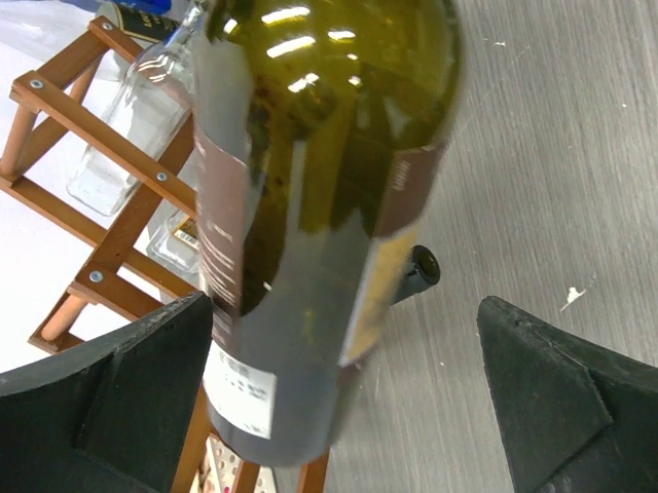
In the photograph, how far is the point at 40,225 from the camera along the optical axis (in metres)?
0.641

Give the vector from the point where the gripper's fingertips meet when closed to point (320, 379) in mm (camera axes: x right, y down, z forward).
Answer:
(-8, 29, 10)

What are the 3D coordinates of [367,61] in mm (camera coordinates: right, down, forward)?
(8, -40, 95)

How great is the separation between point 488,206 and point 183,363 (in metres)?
0.278

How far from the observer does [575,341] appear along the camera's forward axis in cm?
9.8

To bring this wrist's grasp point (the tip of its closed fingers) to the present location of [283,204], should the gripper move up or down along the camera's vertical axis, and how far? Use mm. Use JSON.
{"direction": "up", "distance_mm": 29}

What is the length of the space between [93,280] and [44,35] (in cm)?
58.9

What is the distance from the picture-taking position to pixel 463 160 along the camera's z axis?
13.79 inches

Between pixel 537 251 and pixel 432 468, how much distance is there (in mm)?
226

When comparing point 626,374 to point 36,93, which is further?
point 36,93

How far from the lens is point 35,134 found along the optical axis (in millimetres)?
430

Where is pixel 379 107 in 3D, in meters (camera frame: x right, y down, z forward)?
(0.011, -0.031, 0.099)

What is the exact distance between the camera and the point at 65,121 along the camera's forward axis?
331 mm

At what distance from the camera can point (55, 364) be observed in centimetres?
9.0

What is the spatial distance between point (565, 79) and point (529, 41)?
0.128 feet

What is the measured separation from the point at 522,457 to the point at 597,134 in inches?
10.00

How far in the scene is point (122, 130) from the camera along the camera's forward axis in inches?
15.05

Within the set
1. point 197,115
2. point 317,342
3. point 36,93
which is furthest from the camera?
point 36,93

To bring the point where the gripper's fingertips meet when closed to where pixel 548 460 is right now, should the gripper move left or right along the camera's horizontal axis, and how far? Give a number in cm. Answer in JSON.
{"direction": "right", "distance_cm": 4.3}

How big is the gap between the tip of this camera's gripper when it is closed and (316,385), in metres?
0.036

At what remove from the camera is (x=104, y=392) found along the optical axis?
0.087 meters

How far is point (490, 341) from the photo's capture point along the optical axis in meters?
0.133

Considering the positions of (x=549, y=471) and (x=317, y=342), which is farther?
(x=317, y=342)

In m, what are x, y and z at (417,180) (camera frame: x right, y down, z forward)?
(0.023, -0.017, 0.116)

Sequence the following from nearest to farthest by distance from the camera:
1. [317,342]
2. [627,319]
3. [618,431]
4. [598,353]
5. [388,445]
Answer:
[618,431], [598,353], [317,342], [627,319], [388,445]

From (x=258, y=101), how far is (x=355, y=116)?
0.022m

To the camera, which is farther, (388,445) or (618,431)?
(388,445)
